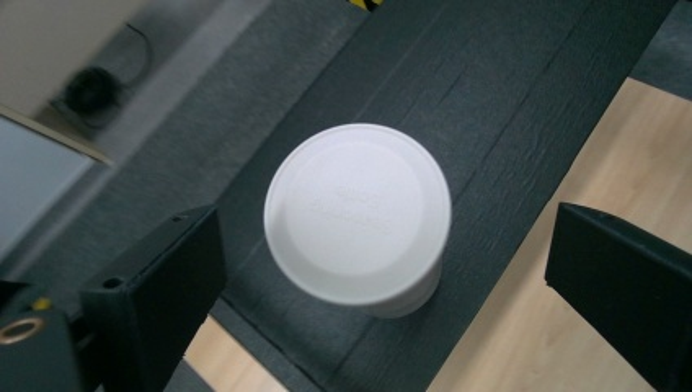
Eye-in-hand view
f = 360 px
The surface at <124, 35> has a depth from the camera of 1840 mm.
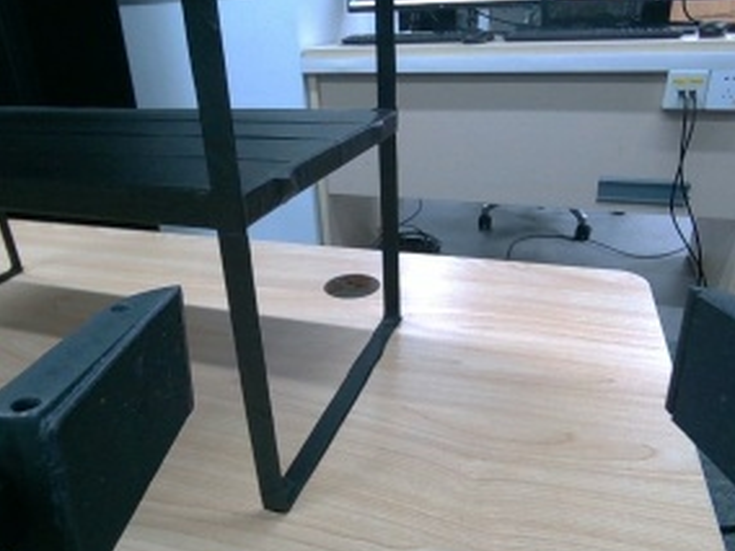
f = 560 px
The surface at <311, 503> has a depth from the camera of 259 mm.
